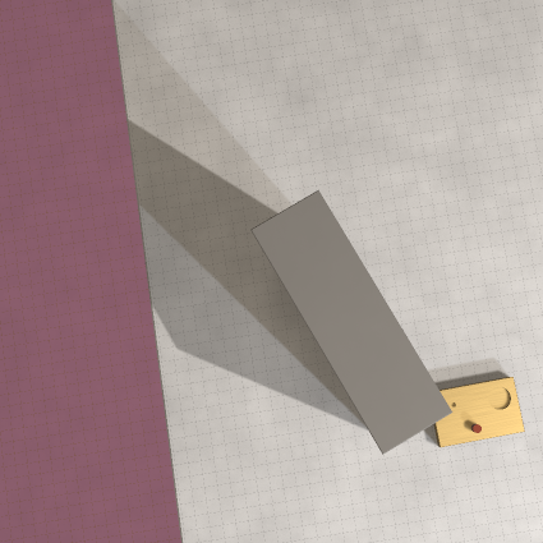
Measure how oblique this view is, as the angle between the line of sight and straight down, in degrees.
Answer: 8
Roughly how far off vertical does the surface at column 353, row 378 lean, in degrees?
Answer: 90
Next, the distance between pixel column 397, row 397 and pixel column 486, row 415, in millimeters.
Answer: 241
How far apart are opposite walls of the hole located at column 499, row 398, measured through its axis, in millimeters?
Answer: 21
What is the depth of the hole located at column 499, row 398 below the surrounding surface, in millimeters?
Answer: 4
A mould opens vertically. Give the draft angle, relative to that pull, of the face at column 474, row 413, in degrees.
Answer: 90
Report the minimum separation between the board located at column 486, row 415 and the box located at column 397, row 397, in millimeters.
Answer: 8
